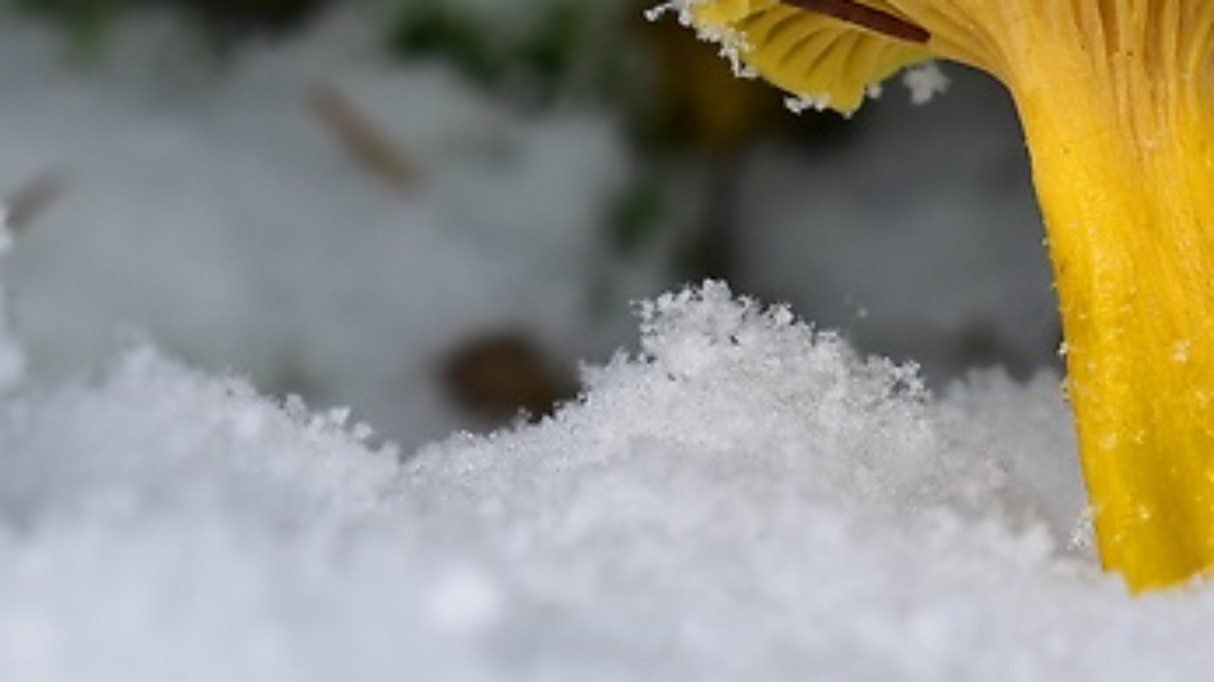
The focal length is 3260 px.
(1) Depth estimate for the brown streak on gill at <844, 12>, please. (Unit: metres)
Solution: The brown streak on gill at <844, 12> has a depth from the camera of 0.213 m.
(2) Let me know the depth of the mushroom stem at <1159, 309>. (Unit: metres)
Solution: The mushroom stem at <1159, 309> sits 0.200 m from the camera.
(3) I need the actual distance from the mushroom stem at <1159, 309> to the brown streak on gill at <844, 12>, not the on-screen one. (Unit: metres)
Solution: The distance separating the mushroom stem at <1159, 309> and the brown streak on gill at <844, 12> is roughly 0.030 m.
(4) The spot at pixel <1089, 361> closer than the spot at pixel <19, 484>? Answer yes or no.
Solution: no
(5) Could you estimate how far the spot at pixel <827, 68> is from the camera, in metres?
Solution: From the lens, the spot at pixel <827, 68> is about 0.225 m away.
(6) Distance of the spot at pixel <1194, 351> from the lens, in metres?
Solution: From the lens, the spot at pixel <1194, 351> is about 0.199 m away.
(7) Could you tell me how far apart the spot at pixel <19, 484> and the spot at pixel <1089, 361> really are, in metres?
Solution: The Euclidean distance from the spot at pixel <19, 484> to the spot at pixel <1089, 361> measures 0.067 m.
